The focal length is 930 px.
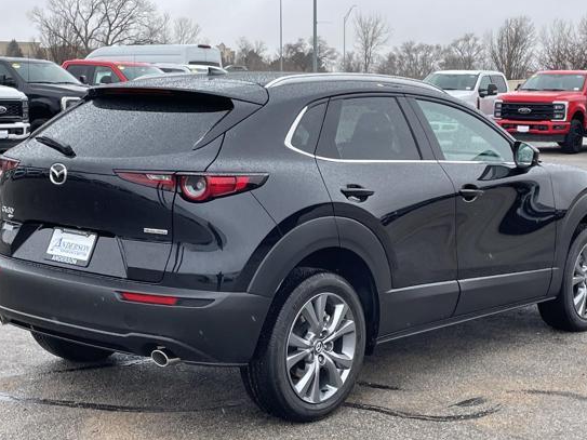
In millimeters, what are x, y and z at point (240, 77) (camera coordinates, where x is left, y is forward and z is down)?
(273, 4817, -736)

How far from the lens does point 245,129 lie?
4.20 m

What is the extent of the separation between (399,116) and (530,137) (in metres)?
18.3

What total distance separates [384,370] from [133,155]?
6.47 ft

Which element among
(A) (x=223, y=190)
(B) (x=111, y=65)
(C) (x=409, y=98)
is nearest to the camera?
(A) (x=223, y=190)

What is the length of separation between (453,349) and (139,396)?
6.49ft

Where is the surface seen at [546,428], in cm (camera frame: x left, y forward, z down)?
(-116, 429, 96)

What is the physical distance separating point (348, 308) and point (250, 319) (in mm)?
630

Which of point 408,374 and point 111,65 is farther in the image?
point 111,65

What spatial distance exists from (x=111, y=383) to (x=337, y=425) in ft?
4.33

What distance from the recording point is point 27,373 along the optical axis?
16.7 ft

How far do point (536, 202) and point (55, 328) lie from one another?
294cm

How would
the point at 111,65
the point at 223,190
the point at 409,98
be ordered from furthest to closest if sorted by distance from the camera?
the point at 111,65 > the point at 409,98 > the point at 223,190

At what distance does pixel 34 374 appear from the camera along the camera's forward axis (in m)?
5.07

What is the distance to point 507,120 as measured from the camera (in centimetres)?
2293

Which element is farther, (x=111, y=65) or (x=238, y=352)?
(x=111, y=65)

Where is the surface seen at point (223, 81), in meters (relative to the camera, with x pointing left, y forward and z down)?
(0.35, 4.59, -0.68)

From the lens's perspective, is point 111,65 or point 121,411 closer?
point 121,411

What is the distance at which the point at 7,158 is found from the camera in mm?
4617

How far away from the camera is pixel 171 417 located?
14.5 ft

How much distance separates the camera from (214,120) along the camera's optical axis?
420 cm

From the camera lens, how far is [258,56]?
79551 mm

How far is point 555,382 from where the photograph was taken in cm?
499
